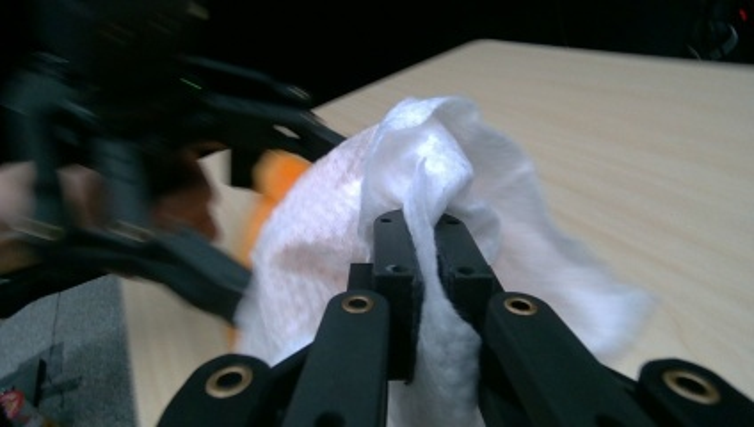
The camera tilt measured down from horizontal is 36 deg.
